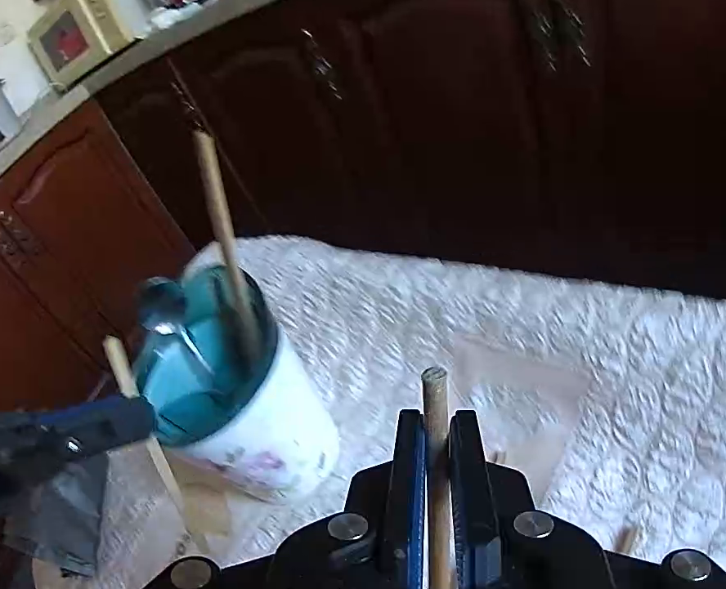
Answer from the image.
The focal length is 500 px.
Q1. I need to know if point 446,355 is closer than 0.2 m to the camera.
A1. No.

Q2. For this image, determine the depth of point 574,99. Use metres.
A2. Approximately 0.686 m.

